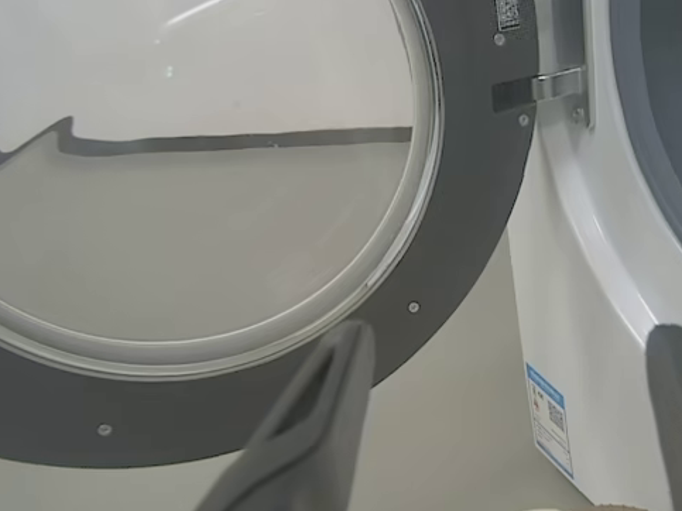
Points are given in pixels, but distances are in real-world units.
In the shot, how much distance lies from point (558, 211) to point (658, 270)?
0.100 metres

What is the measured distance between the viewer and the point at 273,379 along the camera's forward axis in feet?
1.695

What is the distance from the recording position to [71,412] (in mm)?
500

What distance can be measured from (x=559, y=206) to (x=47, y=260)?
353mm

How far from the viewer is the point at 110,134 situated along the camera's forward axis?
1.456 feet

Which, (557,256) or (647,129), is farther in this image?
(557,256)

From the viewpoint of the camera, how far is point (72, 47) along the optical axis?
1.390ft

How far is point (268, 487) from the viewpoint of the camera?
0.265 ft

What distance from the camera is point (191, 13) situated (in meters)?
0.425

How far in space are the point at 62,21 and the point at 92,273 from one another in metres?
0.149

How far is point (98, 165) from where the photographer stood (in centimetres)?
44.9

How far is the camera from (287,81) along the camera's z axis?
1.466 ft

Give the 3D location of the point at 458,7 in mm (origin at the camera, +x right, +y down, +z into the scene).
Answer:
(74, -159, 447)

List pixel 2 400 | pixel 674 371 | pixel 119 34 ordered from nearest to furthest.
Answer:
pixel 674 371 < pixel 119 34 < pixel 2 400

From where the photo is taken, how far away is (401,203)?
0.489 m

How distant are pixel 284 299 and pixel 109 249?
112 millimetres

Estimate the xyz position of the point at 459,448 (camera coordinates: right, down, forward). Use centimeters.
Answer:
(13.3, 22.3, 78.8)

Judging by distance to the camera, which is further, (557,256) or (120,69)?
(557,256)

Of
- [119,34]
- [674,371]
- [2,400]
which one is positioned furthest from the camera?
[2,400]

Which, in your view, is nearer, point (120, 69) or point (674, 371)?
point (674, 371)

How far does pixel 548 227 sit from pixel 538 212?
1.7cm

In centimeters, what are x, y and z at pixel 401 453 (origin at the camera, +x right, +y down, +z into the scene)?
(6.7, 22.9, 79.9)

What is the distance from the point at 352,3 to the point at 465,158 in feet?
0.408
